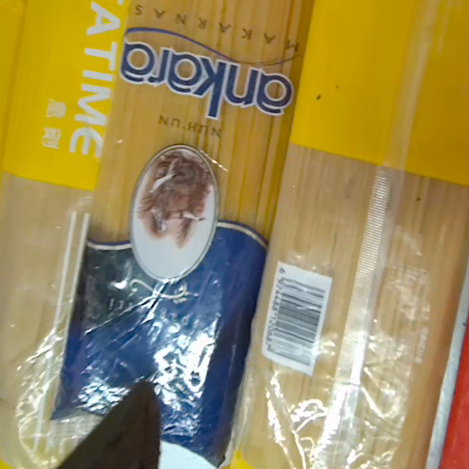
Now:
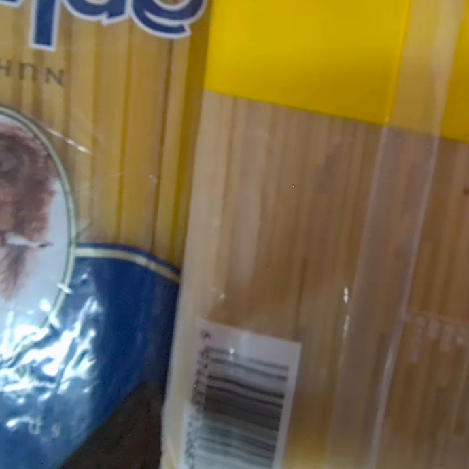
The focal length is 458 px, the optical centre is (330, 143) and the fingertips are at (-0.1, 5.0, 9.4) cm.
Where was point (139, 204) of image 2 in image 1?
[250, 201]
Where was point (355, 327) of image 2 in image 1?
[360, 270]
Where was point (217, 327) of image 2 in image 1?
[289, 267]
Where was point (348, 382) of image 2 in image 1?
[356, 300]
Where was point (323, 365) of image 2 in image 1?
[343, 290]
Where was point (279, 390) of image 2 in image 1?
[319, 303]
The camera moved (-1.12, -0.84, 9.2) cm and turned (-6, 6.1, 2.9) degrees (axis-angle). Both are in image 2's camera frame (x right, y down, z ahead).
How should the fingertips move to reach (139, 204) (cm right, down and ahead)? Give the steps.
Same point in image 1: (250, 201)
Lens distortion: small
Corrected for the turn = (250, 201) rotated by (6, -6.1, -2.9) degrees = (201, 159)
Disparity in x = 201 - 139 = 62 px
Pixels from centre = 201 - 330 = -129 px
Depth = (focal length * move right - pixels from centre * move ahead) / disparity = (458 * (-1.12) - (-129) * 9.2) / 62 = (-512.96 - (-1186.8)) / 62 = 673.84 / 62 = 10.9 cm
Right of the camera: about -4.5 cm
Down from the camera: about 1.3 cm
Offset = (right, down, depth) - fingertips = (-4.5, 1.3, 10.9) - (-0.1, 5.0, 9.4) = (-4.4, -3.7, 1.5) cm
Is that point where the fingertips would close? no
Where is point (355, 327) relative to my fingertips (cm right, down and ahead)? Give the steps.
Same point in image 1: (360, 270)
Lens distortion: small
Corrected for the turn = (360, 270) rotated by (6, -6.1, -2.9) degrees = (316, 219)
Disparity in y = 219 - 327 = -108 px
Pixels from centre = 219 - 143 = 76 px
Depth = (focal length * move down - pixels from centre * move ahead) / disparity = (458 * (-0.84) - 76 * 9.2) / (-108) = (-384.72 - 699.2) / (-108) = -1083.92 / (-108) = 10.0 cm
Right of the camera: about 0.6 cm
Down from the camera: about 3.8 cm
Offset = (right, down, depth) - fingertips = (0.6, 3.8, 10.0) - (-0.1, 5.0, 9.4) = (0.7, -1.2, 0.6) cm
Is that point where the fingertips would close? maybe
